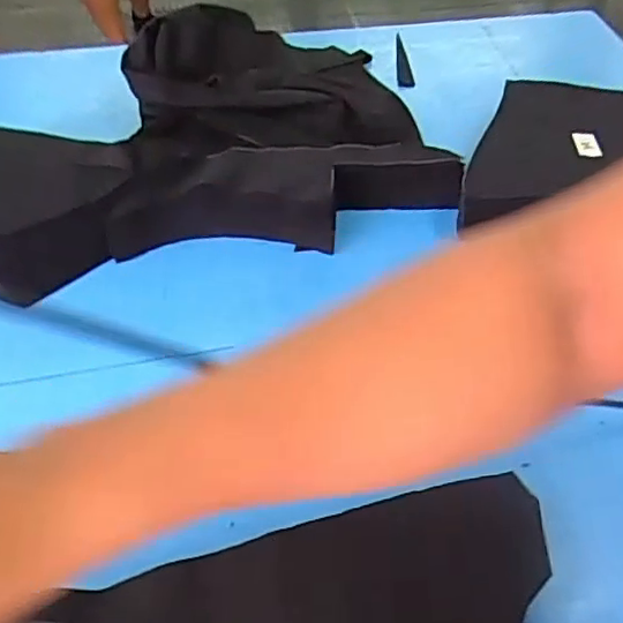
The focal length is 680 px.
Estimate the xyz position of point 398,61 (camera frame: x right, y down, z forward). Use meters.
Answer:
(0.121, -0.347, 0.919)

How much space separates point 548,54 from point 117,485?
36.78 inches

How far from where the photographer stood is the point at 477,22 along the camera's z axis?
3.217 ft

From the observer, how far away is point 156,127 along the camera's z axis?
31.19 inches

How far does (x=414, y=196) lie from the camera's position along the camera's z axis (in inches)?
28.49

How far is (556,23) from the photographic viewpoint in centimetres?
98.4

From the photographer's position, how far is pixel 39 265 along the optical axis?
666 mm

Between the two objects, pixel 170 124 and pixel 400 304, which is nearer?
pixel 400 304

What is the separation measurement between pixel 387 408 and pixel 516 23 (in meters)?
0.883

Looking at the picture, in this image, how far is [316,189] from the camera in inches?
26.99

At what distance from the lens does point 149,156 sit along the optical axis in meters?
0.673

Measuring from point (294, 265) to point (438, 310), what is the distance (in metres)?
0.404

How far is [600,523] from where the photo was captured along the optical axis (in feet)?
1.635

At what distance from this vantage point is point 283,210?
687mm

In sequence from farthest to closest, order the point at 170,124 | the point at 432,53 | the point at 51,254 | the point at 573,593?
the point at 432,53
the point at 170,124
the point at 51,254
the point at 573,593

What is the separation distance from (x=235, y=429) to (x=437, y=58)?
797 mm

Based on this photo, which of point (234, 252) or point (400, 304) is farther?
point (234, 252)

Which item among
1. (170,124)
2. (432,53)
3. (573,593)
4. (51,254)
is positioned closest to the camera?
(573,593)

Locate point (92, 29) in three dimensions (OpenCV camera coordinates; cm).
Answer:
(-80.1, -104.6, 254.2)

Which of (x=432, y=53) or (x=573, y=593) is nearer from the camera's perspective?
(x=573, y=593)

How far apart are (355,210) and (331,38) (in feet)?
1.210

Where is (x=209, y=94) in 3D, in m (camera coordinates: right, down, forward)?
(-0.117, -0.253, 0.791)

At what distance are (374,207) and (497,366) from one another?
46.3 cm
